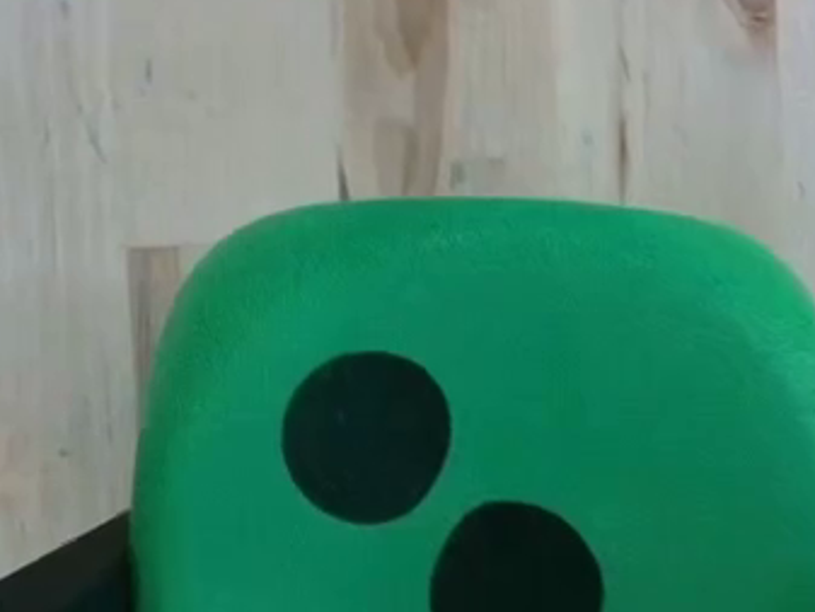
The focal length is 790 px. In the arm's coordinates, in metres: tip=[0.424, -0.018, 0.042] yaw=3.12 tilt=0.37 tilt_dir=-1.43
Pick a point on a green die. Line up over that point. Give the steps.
Green die: at (499, 533)
Spot straight below the gripper: (499, 531)
Gap right in the image ~ -0.001 m
Gap up in the image ~ 0.005 m
Image right, in the arm's axes = (cos(yaw), sin(yaw)) = (cos(3.12), sin(3.12)) = (-1.000, 0.022)
Image up, in the arm's axes = (-sin(yaw), cos(yaw)) = (-0.022, -1.000)
Move = gap right * image right + gap up * image up = -0.001 * (-1.000, 0.022) + 0.005 * (-0.022, -1.000) = (0.001, -0.005) m
Target = tip + move = (0.424, -0.018) + (0.001, -0.005) = (0.425, -0.023) m
Distance to move = sqrt(0.001**2 + (-0.005)**2) = 0.005 m
Lined up already (within 0.02 m)? 0.005 < 0.02, so yes
